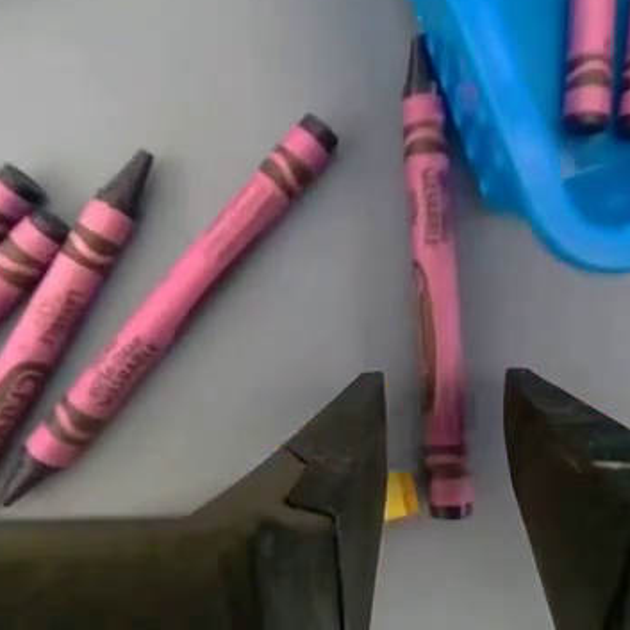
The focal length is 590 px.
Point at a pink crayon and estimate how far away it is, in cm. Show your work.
Position in the image: (65, 434)
Edge pixels: (5, 504), (326, 127)
Size in the image = √((326 - 5)² + (504 - 127)²) = 495 px
True size ≈ 9.3 cm
Depth = focal length · true size / size in the image = 590 · 9.3 / 495 = 11.1 cm
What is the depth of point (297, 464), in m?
0.07
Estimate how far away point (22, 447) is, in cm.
11.1
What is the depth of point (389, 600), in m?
0.11
